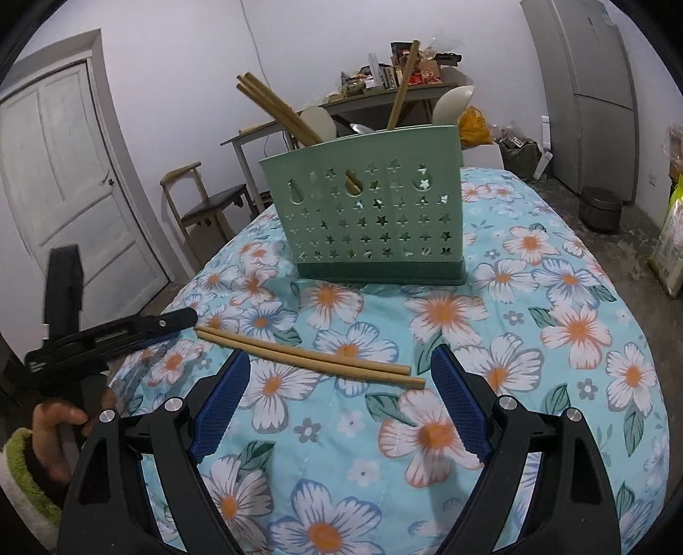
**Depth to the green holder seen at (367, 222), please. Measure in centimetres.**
about 23.3 cm

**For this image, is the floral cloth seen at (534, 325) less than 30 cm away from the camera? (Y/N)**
Y

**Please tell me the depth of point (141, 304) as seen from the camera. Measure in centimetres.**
about 148.0 cm

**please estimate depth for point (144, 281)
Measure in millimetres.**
about 1501 mm

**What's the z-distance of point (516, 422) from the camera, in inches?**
about 2.2 in

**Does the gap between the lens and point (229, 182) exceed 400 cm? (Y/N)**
N

